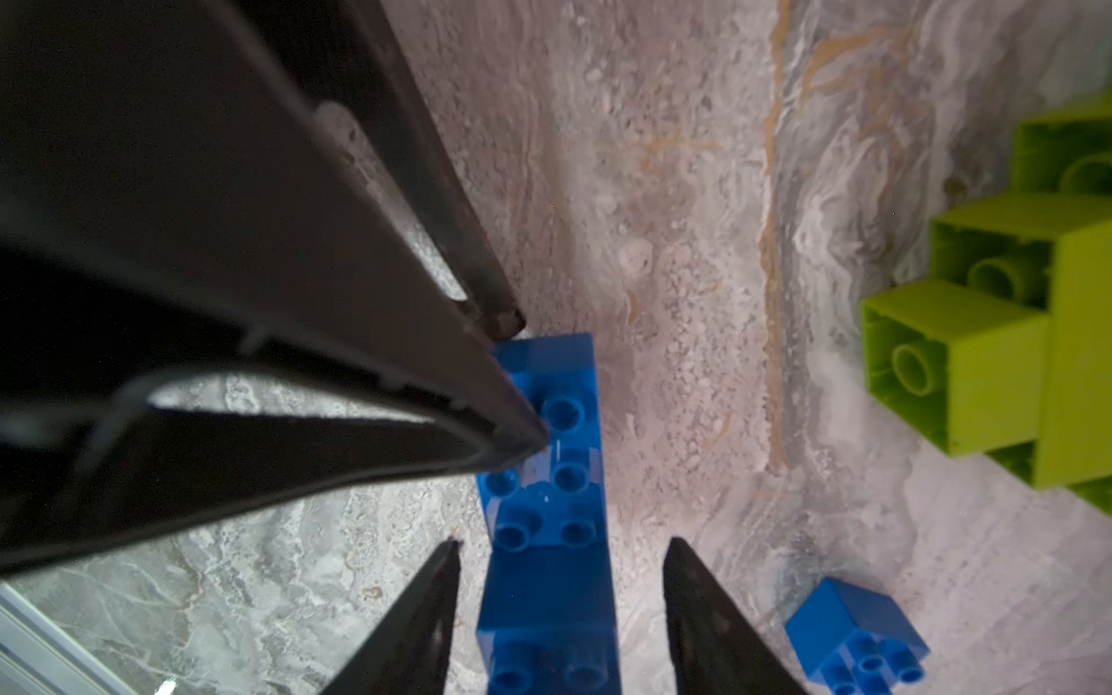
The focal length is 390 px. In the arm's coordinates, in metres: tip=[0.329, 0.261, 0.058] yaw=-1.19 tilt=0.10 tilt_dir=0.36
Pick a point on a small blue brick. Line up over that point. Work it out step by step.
Small blue brick: pixel (859, 647)
Spot straight below the gripper: (559, 562)
Offset right in the image ≈ 0.110 m
Offset up in the image ≈ -0.065 m
Image right, in the arm's axes = (cos(yaw), sin(yaw)) = (cos(-1.19), sin(-1.19)) = (0.372, -0.928)
Image up, in the arm's axes = (-sin(yaw), cos(yaw)) = (0.928, 0.372)
Move = offset right × image right + offset up × image up = 0.110 × (0.372, -0.928) + (-0.065) × (0.928, 0.372) = (-0.019, -0.126) m
Target = tip + move = (0.329, 0.261) + (-0.019, -0.126) = (0.310, 0.135) m
Distance to move = √((-0.019)² + (-0.126)²) = 0.127 m
Lined up before moving (within 0.02 m)? 0.127 ≥ 0.02, so no
